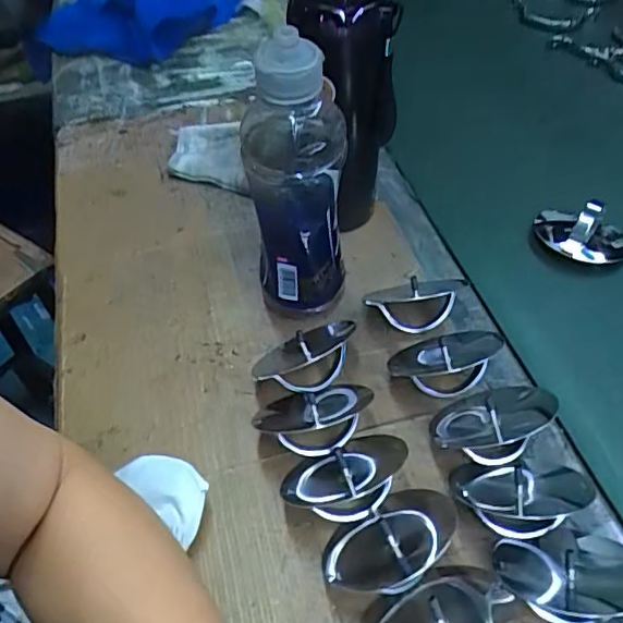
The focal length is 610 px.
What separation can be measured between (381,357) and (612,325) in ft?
0.673

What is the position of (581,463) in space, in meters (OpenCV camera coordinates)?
(0.181, 0.102, 0.407)

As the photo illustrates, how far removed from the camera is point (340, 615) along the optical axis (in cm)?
35.5

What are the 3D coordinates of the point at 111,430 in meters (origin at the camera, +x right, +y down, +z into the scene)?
(-0.149, 0.089, 0.451)

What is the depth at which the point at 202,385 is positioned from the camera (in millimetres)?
467

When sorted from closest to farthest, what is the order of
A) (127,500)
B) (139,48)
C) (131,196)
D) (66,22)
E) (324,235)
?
(127,500)
(324,235)
(131,196)
(139,48)
(66,22)

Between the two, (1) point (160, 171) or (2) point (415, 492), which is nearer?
(2) point (415, 492)

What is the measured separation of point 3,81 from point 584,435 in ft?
3.918

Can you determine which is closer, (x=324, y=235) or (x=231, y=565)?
(x=231, y=565)

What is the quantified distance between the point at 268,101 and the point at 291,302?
0.537 feet

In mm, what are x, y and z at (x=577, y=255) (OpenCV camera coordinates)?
(236, -50, 535)

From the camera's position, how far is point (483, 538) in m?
0.380

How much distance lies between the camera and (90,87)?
0.760m

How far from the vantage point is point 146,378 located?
1.540 feet

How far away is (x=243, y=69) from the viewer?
78.7 cm

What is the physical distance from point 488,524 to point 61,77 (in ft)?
2.352

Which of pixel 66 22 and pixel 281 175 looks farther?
pixel 66 22

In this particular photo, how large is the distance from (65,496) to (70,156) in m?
0.484

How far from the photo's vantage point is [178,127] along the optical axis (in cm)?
69.3

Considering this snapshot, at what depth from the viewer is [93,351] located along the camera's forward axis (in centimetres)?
49.6

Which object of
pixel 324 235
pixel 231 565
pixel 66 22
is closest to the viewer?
pixel 231 565

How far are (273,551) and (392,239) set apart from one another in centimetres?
30.1

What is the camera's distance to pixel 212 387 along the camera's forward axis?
0.468 metres
